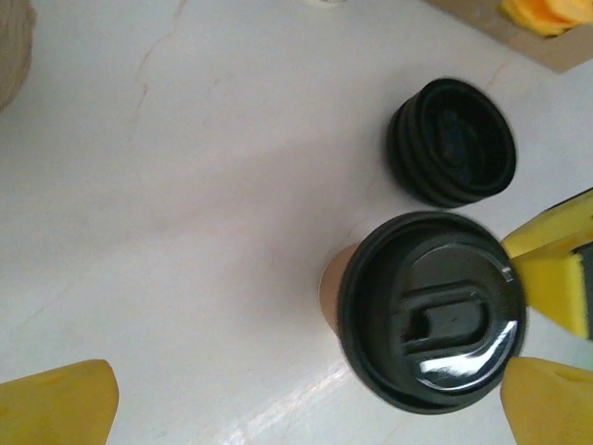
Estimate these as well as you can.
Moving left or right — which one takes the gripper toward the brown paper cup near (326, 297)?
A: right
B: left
A: right
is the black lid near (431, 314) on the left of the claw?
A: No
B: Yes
A: No
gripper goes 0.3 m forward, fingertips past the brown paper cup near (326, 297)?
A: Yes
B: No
A: Yes
